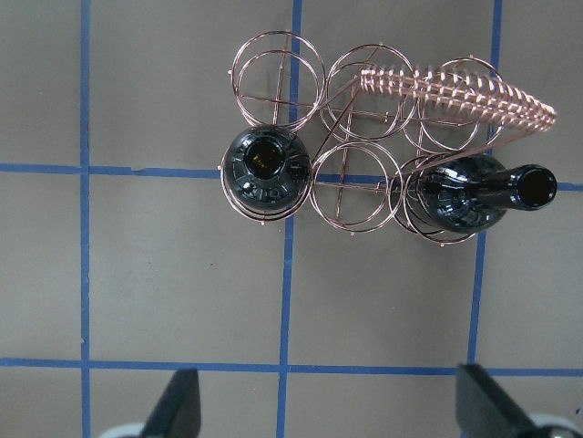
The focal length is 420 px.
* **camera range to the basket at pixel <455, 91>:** 18.2 cm
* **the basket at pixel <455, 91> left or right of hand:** right
